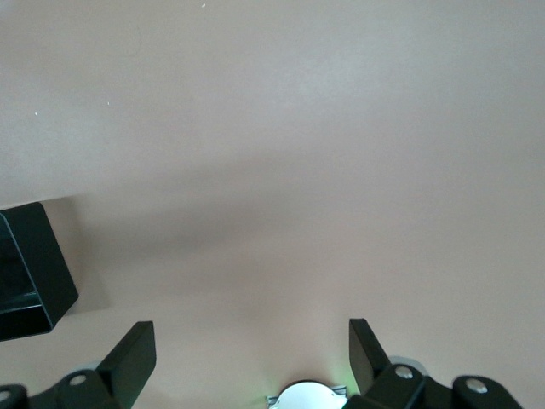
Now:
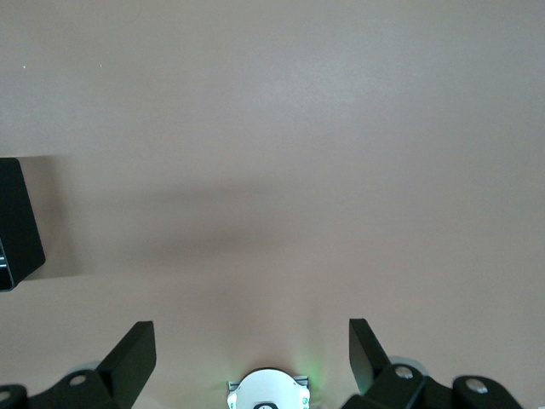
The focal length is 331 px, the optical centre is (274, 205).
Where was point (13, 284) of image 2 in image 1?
[51, 325]
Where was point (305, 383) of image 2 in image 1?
[343, 392]
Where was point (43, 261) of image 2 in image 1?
[77, 296]
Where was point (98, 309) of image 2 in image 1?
hidden
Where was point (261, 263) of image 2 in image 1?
[288, 279]
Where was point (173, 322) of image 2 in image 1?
[207, 343]
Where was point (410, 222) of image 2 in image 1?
[437, 225]
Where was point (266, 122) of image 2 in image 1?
[278, 139]
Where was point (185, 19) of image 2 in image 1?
[185, 46]
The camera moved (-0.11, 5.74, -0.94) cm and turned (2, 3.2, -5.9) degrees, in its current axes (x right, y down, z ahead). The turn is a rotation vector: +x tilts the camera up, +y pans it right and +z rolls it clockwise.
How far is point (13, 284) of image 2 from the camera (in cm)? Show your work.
Match in image 1: (51, 325)
Lens distortion: small
Corrected for the turn = (51, 325) rotated by (-2, -3.2, 5.9) degrees = (7, 318)
Parallax in y = 318 - 284 = 34 px
Pixels from centre = 318 - 205 = 113 px
Depth = (focal length × move down - pixels from centre × move ahead) / parallax = (331 × 5.74 - 113 × (-0.94)) / 34 = (1899.94 - (-106.22)) / 34 = 2006.16 / 34 = 59.0 cm
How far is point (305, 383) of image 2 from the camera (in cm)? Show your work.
Match in image 1: (343, 392)
Lens distortion: small
Corrected for the turn = (343, 392) rotated by (-2, -3.2, 5.9) degrees = (305, 411)
Parallax in y = 411 - 383 = 28 px
Pixels from centre = 411 - 205 = 206 px
Depth = (focal length × move down - pixels from centre × move ahead) / parallax = (331 × 5.74 - 206 × (-0.94)) / 28 = (1899.94 - (-193.64)) / 28 = 2093.58 / 28 = 74.8 cm
